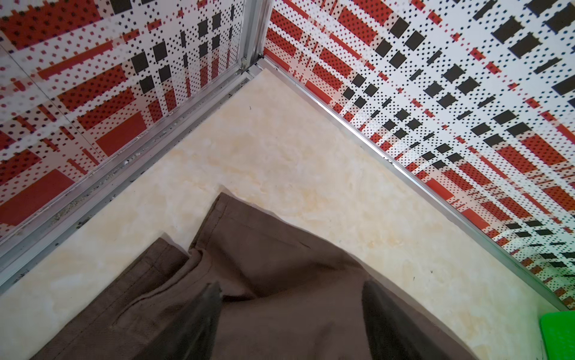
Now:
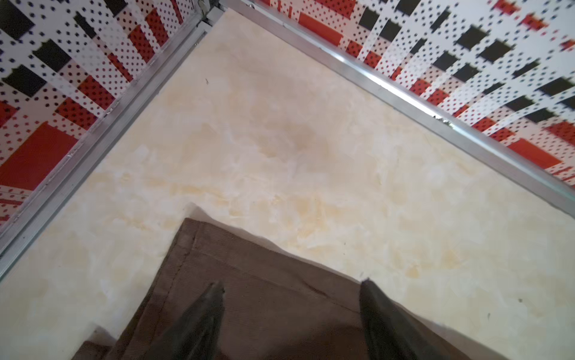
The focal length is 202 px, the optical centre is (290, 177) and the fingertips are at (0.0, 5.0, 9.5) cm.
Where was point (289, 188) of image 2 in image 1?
[298, 181]
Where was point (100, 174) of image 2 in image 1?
[177, 150]
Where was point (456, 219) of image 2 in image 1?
[395, 217]
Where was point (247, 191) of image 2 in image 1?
[272, 178]
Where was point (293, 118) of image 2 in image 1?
[302, 140]
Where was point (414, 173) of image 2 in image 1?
[372, 186]
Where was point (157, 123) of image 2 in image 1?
[217, 126]
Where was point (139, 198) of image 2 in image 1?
[202, 170]
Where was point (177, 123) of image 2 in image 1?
[229, 129]
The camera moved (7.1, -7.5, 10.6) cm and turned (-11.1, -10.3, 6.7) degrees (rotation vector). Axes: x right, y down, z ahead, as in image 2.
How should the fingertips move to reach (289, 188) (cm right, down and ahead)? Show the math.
Same point in image 1: (298, 181)
Lens distortion: small
Corrected for the turn = (298, 181) rotated by (11.1, 10.3, -6.7) degrees = (334, 138)
Disparity in y = 138 - 188 = -50 px
Pixels from centre = 138 - 177 = -39 px
Depth = (focal length × move down - pixels from centre × move ahead) / disparity = (202 × (-7.5) - (-39) × 10.6) / (-50) = (-1515 - (-413.4)) / (-50) = -1101.6 / (-50) = 22.0 cm
Right of the camera = (x - centre x) × depth / focal length = (289 - 290) × 22.0 / 202 = -0.1 cm
Down from the camera = (y - centre y) × depth / focal length = (188 - 177) × 22.0 / 202 = 1.2 cm
From the fingertips = (right, down, depth) - fingertips = (-0.1, 1.2, 22.0) - (0.0, 5.0, 9.5) = (-0.1, -3.8, 12.5) cm
If I closed now, would that point be between the fingertips? no
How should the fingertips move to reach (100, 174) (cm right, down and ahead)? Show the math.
Same point in image 1: (177, 150)
Lens distortion: small
Corrected for the turn = (177, 150) rotated by (11.1, 10.3, -6.7) degrees = (213, 124)
Disparity in x = 213 - 100 = 113 px
Pixels from centre = 213 - 290 = -77 px
Depth = (focal length × move right - pixels from centre × move ahead) / disparity = (202 × 7.1 - (-77) × 10.6) / 113 = (1434.2 - (-816.2)) / 113 = 2250.4 / 113 = 19.9 cm
Right of the camera = (x - centre x) × depth / focal length = (100 - 290) × 19.9 / 202 = -18.7 cm
Down from the camera = (y - centre y) × depth / focal length = (174 - 177) × 19.9 / 202 = -0.3 cm
From the fingertips = (right, down, depth) - fingertips = (-18.7, -0.3, 19.9) - (0.0, 5.0, 9.5) = (-18.7, -5.3, 10.4) cm
If I closed now, would that point be between the fingertips? no
